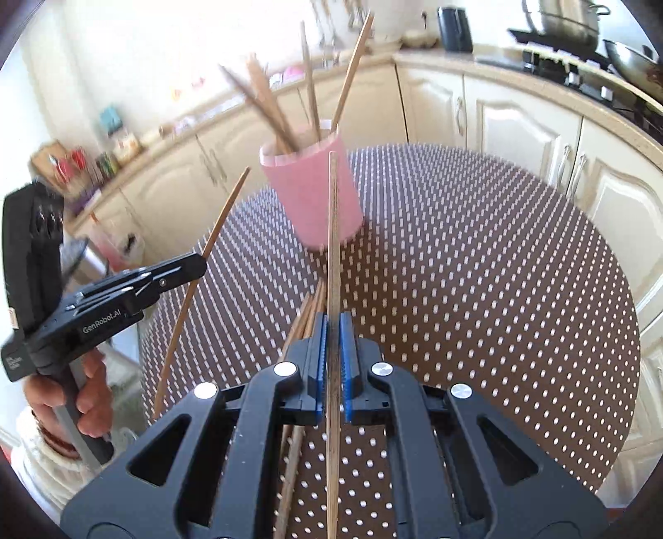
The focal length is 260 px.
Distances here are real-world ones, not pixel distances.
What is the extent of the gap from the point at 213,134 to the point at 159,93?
2.378 feet

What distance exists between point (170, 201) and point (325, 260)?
974 mm

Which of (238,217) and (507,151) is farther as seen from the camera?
(507,151)

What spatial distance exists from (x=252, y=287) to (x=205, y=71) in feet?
4.961

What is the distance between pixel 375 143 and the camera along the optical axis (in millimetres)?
1064

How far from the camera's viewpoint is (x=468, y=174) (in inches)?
11.51

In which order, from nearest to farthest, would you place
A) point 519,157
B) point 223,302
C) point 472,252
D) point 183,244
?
point 472,252 < point 223,302 < point 519,157 < point 183,244

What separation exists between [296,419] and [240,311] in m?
0.194

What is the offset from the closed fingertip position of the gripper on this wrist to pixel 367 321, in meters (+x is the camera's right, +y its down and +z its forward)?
(0.027, 0.017, 0.072)

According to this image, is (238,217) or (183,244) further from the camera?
(183,244)

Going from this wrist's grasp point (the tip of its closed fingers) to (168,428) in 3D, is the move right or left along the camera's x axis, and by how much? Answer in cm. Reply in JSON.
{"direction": "left", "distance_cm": 4.7}

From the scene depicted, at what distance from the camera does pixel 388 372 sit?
0.078 m

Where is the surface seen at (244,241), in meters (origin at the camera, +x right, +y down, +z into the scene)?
(-0.114, -0.019, 0.316)

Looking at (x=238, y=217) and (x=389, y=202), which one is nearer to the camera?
(x=389, y=202)

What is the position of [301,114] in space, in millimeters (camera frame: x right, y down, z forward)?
(-120, -549, 883)

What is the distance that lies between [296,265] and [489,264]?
190 mm

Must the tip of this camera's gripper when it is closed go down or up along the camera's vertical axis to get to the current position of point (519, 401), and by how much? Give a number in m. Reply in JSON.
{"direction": "down", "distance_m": 0.065}

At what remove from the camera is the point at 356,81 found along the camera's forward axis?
0.849m

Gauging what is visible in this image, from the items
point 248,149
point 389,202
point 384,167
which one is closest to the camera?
point 389,202

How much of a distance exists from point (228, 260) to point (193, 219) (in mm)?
867

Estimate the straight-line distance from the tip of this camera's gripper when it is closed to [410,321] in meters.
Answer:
0.087

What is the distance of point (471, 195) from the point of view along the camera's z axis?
26.5 centimetres

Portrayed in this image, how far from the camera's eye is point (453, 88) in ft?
2.062

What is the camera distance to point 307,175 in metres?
0.213

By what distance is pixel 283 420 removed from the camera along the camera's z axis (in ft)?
0.215

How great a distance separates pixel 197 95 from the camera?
1.100m

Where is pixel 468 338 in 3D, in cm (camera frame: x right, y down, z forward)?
(10.2, 6.2, 16.6)
